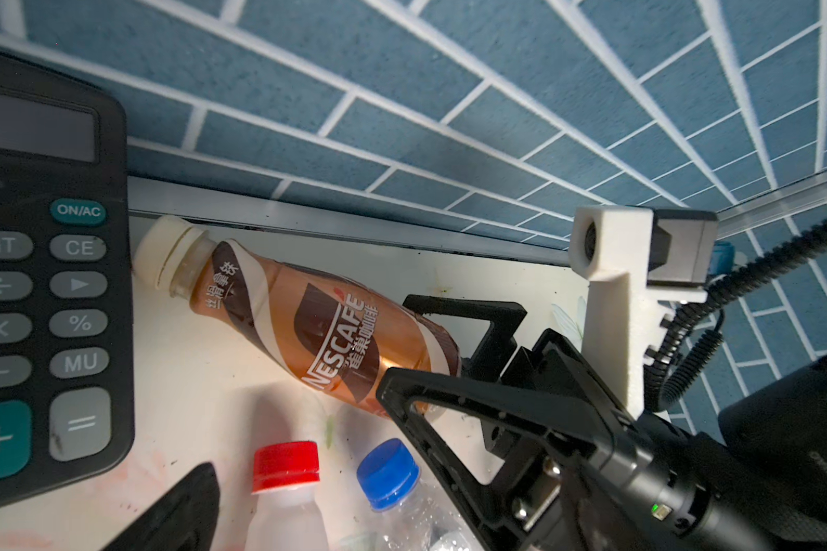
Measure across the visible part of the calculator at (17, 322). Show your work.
Actual span ≈ 14.8 cm
Edge pixels: (17, 60), (17, 499)
Apparent span = 499 − 60 = 439 px
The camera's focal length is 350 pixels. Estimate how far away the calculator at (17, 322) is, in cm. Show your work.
Distance = focal length × actual span ÷ apparent span = 350 × 14.8 ÷ 439 = 11.8 cm
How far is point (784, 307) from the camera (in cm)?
50.3
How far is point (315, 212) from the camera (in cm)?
27.2
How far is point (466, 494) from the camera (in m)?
0.137
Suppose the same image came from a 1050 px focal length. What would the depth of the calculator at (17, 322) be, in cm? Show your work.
Distance = focal length × actual span ÷ apparent span = 1050 × 14.8 ÷ 439 = 35.4 cm
